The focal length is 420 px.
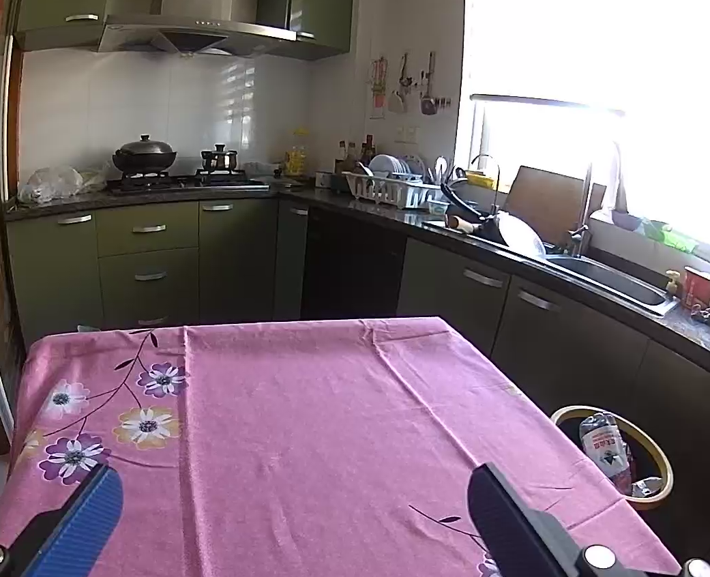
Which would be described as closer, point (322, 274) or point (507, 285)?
point (507, 285)

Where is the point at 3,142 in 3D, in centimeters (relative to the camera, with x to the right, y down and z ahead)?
(-148.0, -72.8, 128.1)

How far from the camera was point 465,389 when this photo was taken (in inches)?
21.02

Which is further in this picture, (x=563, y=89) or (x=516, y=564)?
(x=563, y=89)

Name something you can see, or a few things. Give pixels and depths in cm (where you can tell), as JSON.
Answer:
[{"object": "bin", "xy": [661, 465]}, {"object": "pink tablecloth", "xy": [299, 451], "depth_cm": 37.5}]

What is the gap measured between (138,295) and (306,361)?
1.484 metres

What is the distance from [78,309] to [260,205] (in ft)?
3.218

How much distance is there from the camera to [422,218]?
1490mm

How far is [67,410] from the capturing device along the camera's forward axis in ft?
1.190

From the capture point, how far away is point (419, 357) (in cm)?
60.3

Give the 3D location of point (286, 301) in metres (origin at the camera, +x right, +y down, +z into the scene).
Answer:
(-0.335, 0.060, 2.052)

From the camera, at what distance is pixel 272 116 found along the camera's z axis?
2405mm

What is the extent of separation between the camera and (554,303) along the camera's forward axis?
96.0 centimetres

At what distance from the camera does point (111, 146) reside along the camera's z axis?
6.143ft

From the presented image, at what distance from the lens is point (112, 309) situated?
1655 millimetres

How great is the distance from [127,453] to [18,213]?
1559mm

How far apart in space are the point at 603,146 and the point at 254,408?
1.298m
